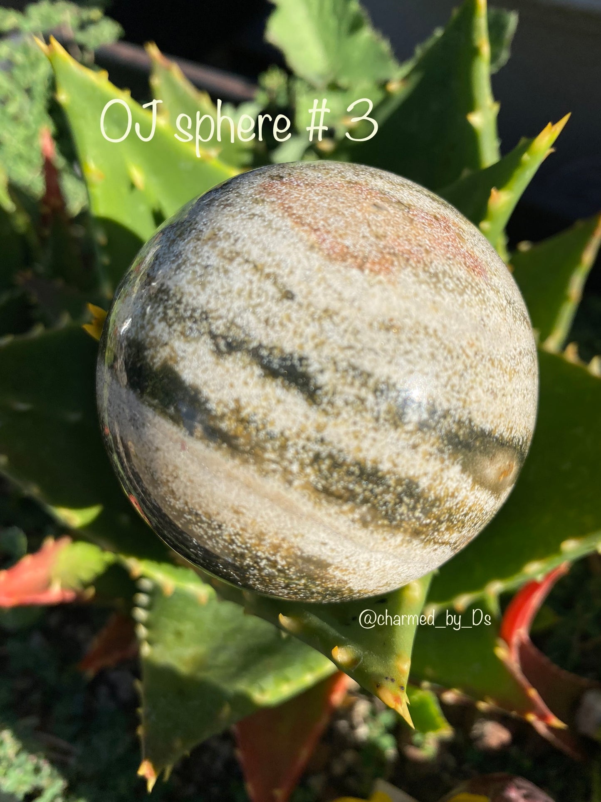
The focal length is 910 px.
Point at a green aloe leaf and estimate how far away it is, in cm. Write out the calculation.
Position in the image: (127, 162)
Opposite edges: (53, 39), (157, 224)
Span in pixels = sqrt((157 - 53)**2 + (224 - 39)**2) = 212 px
Real span ~ 3.7 cm
Distance from the camera = focal length * real span / span in pixels = 910 * 3.7 / 212 = 15.9 cm
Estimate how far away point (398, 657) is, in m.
0.116
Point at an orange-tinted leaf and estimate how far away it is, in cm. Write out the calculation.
Position in the image: (540, 668)
Opposite edges: (522, 588), (574, 756)
Span in pixels = sqrt((574 - 522)**2 + (756 - 588)**2) = 176 px
Real span ~ 3.5 cm
Distance from the camera = focal length * real span / span in pixels = 910 * 3.5 / 176 = 18.1 cm
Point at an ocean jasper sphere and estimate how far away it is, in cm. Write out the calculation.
Position in the image: (318, 382)
Opposite edges: (97, 382), (537, 382)
Span in pixels = 537 - 97 = 440 px
Real span ~ 5.7 cm
Distance from the camera = focal length * real span / span in pixels = 910 * 5.7 / 440 = 11.8 cm
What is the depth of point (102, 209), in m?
0.153
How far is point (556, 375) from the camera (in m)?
0.155
